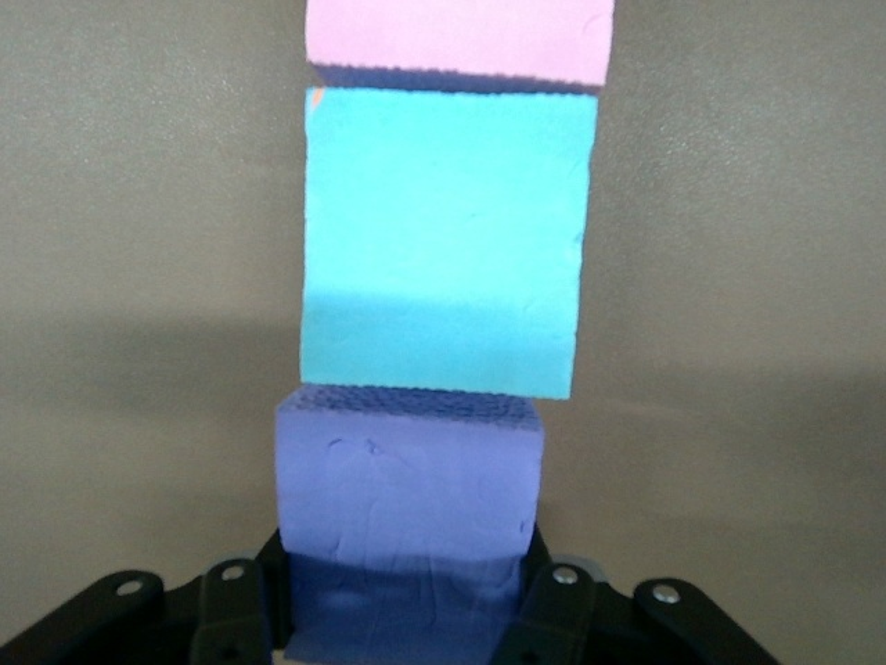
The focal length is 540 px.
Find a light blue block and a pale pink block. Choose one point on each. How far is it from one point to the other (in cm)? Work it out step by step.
Light blue block: pixel (447, 200), depth ≈ 11.0 cm
Pale pink block: pixel (546, 40), depth ≈ 10.2 cm
Offset in the image plane ≈ 3.4 cm
Depth offset = 11.0 − 10.2 = 0.8 cm
Total distance = √(offset in the image plane² + depth offset²) = √(3.4² + 0.8²) = 3.5 cm
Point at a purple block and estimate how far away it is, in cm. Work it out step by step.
Position in the image: (407, 488)
Edges: (280, 524), (533, 524)
Apparent size = 533 − 280 = 253 px
Actual size ≈ 5.5 cm
Depth = focal length × actual size ÷ apparent size = 540 × 5.5 ÷ 253 = 11.7 cm
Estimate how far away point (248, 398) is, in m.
0.176
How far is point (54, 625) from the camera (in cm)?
9.5
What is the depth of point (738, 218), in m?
0.159
